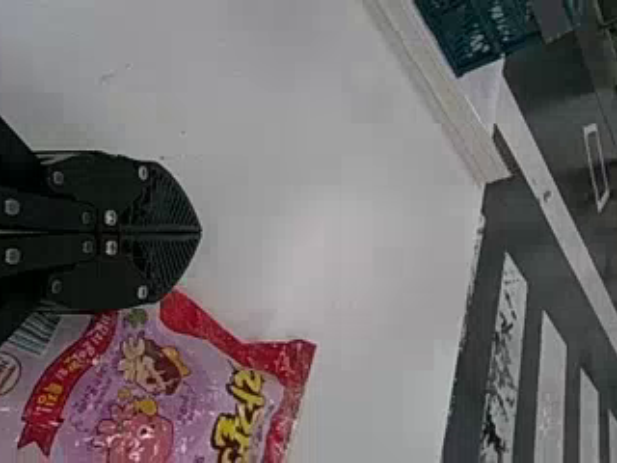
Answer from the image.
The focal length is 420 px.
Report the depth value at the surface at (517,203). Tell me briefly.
Around 291 cm.
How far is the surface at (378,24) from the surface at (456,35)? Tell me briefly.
It's about 15 cm.
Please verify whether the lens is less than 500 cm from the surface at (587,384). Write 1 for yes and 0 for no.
1
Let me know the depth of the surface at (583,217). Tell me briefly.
Close to 434 cm.
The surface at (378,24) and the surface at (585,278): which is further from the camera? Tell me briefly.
The surface at (585,278) is further.
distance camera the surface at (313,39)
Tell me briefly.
I'd estimate 38 cm.
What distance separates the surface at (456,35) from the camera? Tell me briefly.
About 55 cm.
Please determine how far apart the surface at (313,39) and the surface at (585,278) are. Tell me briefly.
It comes to 460 cm.
